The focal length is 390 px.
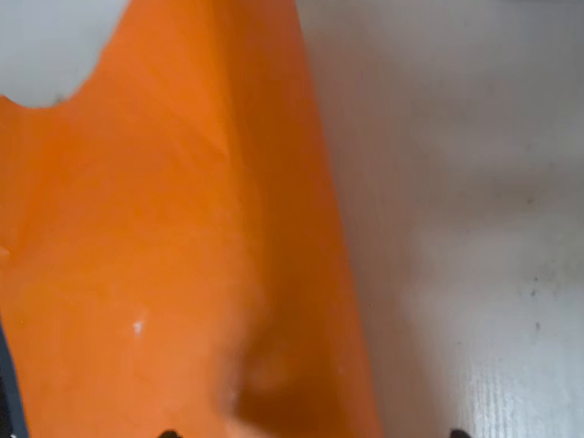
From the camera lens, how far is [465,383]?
0.14 m

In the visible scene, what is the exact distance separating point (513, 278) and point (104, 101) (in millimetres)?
154

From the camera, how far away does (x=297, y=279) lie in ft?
0.35

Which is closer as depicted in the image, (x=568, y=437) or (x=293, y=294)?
(x=293, y=294)

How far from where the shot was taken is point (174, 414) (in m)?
0.12

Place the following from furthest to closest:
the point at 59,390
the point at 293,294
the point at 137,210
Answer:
the point at 59,390 → the point at 137,210 → the point at 293,294

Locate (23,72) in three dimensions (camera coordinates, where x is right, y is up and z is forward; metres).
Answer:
(-0.193, 0.098, 0.294)

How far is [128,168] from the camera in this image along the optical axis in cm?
12.8

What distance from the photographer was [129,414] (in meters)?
0.13

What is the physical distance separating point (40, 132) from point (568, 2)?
19.4cm

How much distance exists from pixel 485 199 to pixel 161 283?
0.11 meters

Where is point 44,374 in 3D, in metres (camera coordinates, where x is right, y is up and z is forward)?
(-0.096, -0.057, 0.153)

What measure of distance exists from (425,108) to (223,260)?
95mm

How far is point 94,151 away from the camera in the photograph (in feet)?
0.45

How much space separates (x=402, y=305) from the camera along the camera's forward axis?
0.16 meters

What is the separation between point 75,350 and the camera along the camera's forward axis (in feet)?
0.47

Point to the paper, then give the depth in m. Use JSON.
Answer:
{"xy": [166, 255], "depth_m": 0.118}

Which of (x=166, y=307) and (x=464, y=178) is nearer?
(x=166, y=307)
